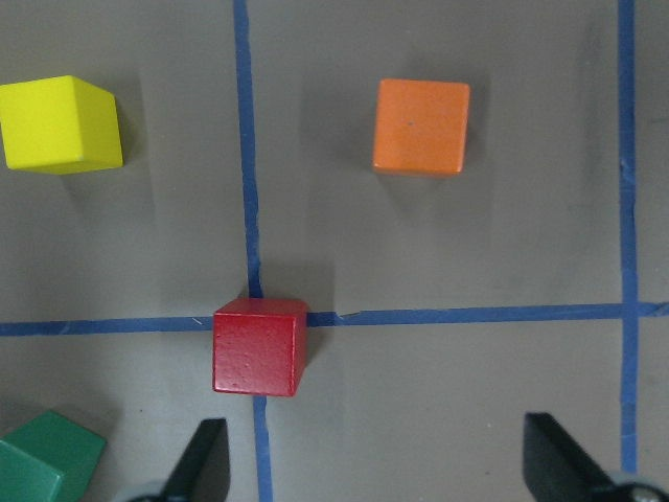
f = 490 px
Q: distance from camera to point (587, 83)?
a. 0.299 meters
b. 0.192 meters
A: a. 0.299 meters
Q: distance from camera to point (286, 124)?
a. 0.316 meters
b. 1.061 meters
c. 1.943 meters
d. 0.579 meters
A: a. 0.316 meters
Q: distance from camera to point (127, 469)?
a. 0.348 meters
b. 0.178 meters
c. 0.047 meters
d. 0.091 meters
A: a. 0.348 meters
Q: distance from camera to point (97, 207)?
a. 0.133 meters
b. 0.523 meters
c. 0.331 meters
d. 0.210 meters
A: c. 0.331 meters
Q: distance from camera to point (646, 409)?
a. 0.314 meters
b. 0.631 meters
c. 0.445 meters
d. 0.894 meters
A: a. 0.314 meters
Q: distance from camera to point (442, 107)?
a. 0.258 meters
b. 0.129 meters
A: a. 0.258 meters
